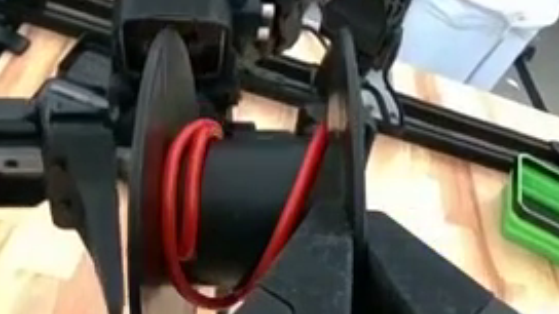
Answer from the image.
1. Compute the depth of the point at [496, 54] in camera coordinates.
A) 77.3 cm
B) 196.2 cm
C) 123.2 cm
B
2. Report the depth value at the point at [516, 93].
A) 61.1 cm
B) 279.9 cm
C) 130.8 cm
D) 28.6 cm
B
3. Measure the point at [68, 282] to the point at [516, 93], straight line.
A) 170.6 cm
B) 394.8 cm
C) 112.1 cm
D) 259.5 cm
D
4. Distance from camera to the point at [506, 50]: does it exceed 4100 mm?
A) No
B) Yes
A
